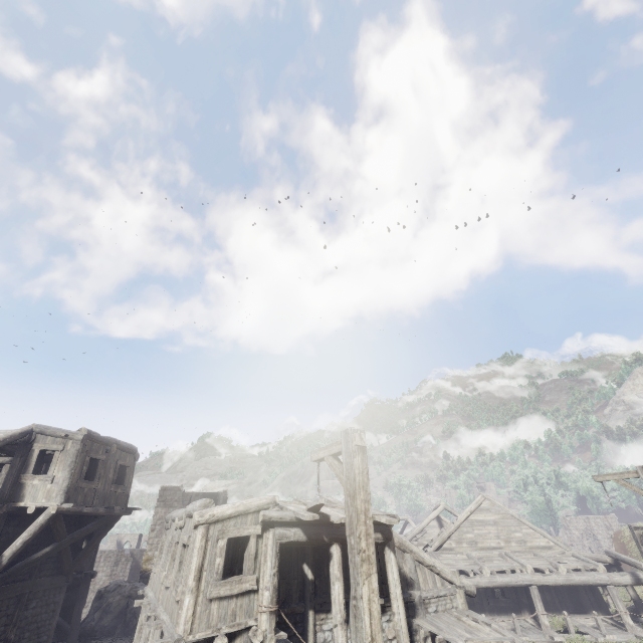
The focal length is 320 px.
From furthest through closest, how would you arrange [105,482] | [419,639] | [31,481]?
[105,482]
[31,481]
[419,639]

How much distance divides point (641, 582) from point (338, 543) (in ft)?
61.2

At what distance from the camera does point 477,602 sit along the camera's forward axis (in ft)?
59.7

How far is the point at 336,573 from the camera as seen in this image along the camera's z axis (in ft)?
33.2

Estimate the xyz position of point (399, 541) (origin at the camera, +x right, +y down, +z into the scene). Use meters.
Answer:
(3.34, 9.41, 13.78)

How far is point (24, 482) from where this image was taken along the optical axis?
13.1 metres

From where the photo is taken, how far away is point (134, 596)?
65.3 ft

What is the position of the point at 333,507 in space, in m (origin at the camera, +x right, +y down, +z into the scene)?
(0.43, 6.90, 11.90)

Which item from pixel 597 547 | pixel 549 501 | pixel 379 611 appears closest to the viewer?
pixel 379 611

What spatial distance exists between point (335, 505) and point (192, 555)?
16.8 feet

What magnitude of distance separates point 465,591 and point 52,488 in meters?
18.0

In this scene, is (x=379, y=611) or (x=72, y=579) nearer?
(x=379, y=611)

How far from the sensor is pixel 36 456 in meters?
13.7

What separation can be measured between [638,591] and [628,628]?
9746 mm

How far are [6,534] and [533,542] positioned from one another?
2717 centimetres

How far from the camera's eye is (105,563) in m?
37.4

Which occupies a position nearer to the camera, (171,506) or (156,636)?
(156,636)

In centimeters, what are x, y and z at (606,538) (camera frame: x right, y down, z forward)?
(3513, 2671, 3966)

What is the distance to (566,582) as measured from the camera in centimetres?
1703

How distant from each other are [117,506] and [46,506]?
10.4 ft

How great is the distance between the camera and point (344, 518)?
10.1 metres

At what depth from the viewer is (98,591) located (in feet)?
64.2

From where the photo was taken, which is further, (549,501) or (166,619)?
(549,501)
